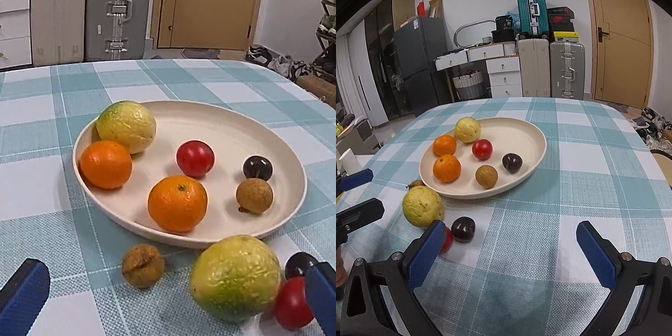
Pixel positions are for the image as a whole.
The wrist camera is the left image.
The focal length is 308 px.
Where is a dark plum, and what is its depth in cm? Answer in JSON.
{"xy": [300, 264], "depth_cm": 19.8}
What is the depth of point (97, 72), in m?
0.495
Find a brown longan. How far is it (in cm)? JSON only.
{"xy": [142, 266], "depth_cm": 17.8}
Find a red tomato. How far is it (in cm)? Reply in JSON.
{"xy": [291, 305], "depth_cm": 16.3}
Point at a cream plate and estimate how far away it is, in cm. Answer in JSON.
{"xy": [285, 160], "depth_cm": 30.3}
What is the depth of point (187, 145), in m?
0.282
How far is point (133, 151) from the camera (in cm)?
28.7
